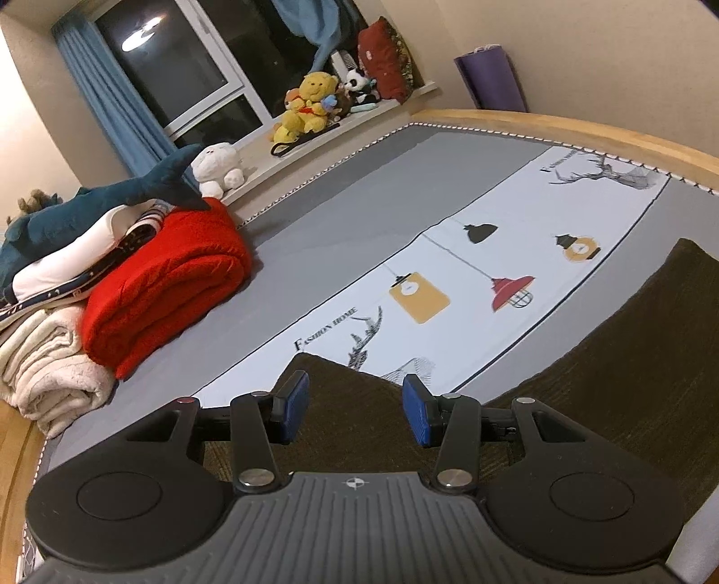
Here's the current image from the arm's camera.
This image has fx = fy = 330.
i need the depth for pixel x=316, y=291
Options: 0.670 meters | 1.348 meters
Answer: 0.670 meters
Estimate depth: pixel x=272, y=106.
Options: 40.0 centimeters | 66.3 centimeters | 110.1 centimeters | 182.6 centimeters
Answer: 182.6 centimeters
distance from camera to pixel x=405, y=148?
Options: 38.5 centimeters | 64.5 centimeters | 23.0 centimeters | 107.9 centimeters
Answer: 107.9 centimeters
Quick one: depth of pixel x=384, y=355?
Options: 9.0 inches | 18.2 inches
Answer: 18.2 inches
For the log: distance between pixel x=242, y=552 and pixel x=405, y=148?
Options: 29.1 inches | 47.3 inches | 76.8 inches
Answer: 47.3 inches
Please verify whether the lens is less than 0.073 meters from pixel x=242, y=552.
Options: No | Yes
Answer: Yes
